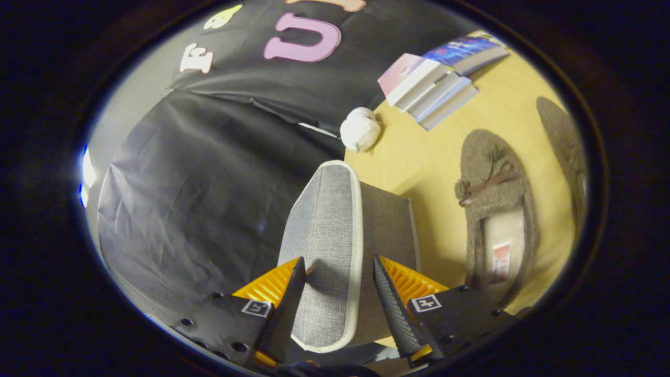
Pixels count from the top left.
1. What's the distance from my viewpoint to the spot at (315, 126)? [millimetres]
roughly 835 mm
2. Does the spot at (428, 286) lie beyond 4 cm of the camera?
yes
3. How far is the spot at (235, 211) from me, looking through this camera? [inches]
roughly 20.6 in
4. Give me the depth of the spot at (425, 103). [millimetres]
roughly 252 mm
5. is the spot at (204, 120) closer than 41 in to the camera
yes
